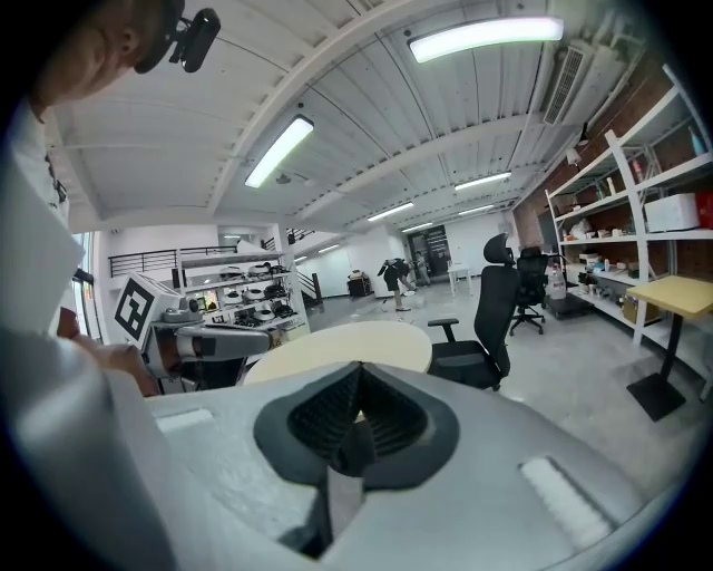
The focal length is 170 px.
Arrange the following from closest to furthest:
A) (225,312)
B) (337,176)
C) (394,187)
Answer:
(225,312), (337,176), (394,187)

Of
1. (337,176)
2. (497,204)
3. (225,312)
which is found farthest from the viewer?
(497,204)

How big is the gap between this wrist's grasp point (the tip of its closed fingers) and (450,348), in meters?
1.249

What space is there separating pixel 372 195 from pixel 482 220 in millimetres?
3622

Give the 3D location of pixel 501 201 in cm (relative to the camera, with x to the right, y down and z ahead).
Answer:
(424.5, -238.6, 392.5)

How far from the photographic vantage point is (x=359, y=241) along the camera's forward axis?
5.108 m

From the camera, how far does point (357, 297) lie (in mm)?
5336

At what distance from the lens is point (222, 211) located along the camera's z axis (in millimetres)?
2318

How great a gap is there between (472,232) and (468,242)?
0.348 m

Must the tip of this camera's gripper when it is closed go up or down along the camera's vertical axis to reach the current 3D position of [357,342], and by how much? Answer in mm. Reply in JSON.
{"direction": "down", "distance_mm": 300}

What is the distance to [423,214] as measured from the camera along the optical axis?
191.43 inches

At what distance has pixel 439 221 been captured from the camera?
15.676 ft

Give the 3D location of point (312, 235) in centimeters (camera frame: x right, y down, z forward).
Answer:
(-149.6, -136.1, 494.8)

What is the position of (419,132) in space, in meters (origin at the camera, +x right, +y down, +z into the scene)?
(0.763, -1.945, 1.719)

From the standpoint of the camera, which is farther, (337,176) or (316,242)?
(316,242)

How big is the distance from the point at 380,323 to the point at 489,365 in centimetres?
74.3

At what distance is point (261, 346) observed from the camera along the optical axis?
0.167 m

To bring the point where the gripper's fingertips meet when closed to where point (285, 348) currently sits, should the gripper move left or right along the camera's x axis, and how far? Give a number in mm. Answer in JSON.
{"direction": "left", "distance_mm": 483}

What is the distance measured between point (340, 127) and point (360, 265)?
3.946 m

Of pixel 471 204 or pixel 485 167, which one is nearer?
pixel 485 167

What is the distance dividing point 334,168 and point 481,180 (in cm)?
267.9

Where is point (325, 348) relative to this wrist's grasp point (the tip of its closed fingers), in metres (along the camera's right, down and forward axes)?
(-0.197, 0.340, 0.810)

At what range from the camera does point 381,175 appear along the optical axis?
244.5cm

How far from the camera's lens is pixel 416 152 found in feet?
6.656

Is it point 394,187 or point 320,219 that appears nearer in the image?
point 394,187

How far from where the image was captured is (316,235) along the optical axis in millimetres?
4899

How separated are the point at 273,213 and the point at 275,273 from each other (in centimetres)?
140.3
